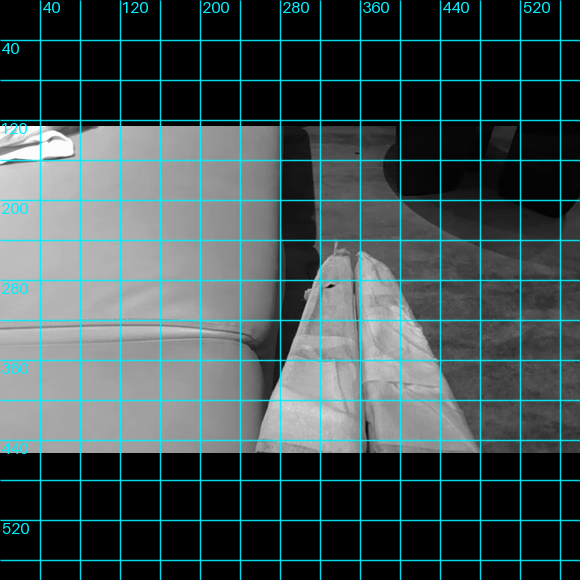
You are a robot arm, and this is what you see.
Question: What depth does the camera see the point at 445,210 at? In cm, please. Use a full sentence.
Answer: The camera sees the point at 445,210 at a depth of 146.3 centimetres.

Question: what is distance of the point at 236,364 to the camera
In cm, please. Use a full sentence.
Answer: From the viewpoint of this photo, the point at 236,364 is 42.0 centimetres away.

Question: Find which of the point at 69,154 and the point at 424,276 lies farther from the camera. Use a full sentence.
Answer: Of the point at 69,154 and the point at 424,276, the camera is farther from the point at 424,276.

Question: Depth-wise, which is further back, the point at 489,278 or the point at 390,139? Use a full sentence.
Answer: Depth comparison of the point at 489,278 and the point at 390,139: the farther is the point at 390,139.

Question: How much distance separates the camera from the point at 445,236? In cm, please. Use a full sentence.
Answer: Seen from the camera, the point at 445,236 lies at a depth of 134.4 centimetres.

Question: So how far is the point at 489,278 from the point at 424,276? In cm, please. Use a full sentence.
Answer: In the real scene, the point at 489,278 and the point at 424,276 are separated by 18.2 centimetres, point to point.

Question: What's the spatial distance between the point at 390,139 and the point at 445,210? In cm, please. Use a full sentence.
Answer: The 3D distance between the point at 390,139 and the point at 445,210 comes to 58.6 centimetres.

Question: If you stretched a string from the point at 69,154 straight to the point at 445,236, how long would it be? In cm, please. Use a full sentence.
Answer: The direct distance between the point at 69,154 and the point at 445,236 works out to 104.7 centimetres.

